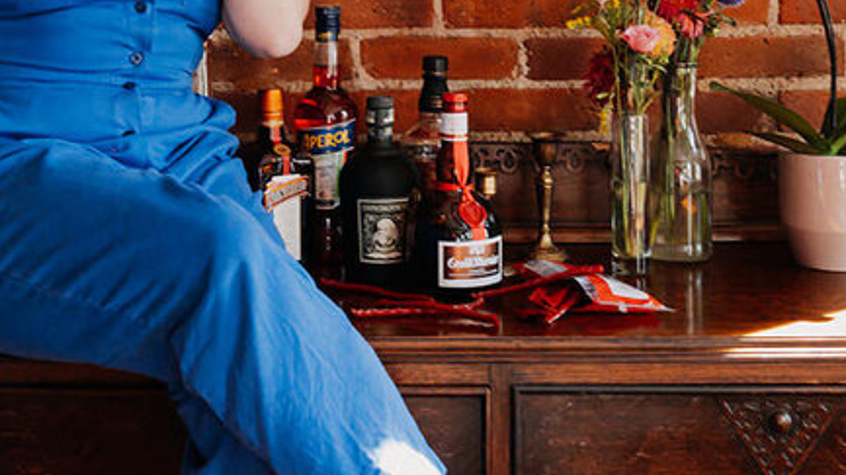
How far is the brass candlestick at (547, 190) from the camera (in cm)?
213.5
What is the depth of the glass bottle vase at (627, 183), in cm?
203.7
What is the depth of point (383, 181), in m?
1.946
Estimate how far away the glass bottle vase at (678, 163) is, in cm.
206.2
